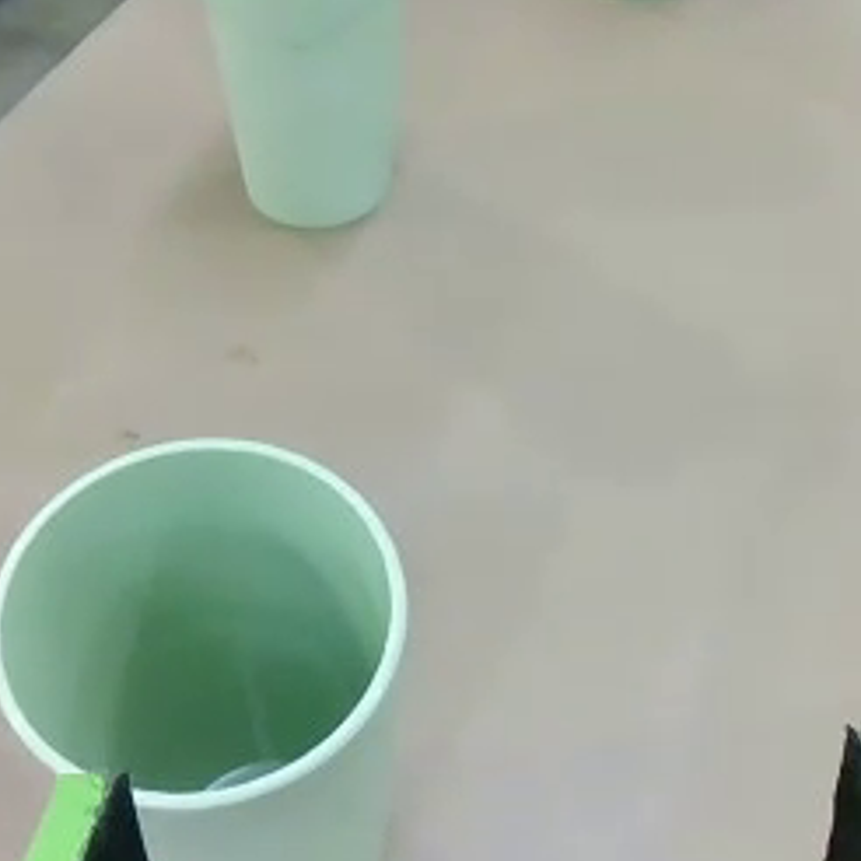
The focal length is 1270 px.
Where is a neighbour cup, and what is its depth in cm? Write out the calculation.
Pixel: (334, 68)
Edge pixels: (211, 22), (404, 22)
Size in pixels = 404 - 211 = 193 px
Physical size: about 7.6 cm
Depth = focal length * physical size / size in pixels = 1270 * 7.6 / 193 = 50.0 cm
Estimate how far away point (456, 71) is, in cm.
62.6
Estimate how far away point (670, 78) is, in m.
0.622
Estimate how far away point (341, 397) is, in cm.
49.9
